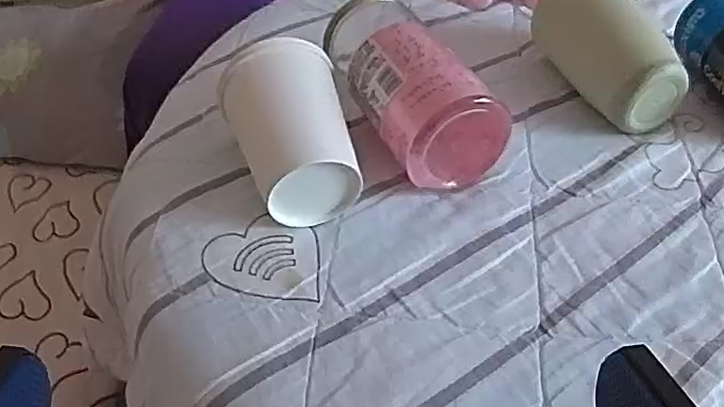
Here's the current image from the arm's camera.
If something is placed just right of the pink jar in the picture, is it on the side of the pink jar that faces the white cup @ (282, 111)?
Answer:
no
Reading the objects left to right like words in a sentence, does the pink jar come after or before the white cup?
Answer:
after
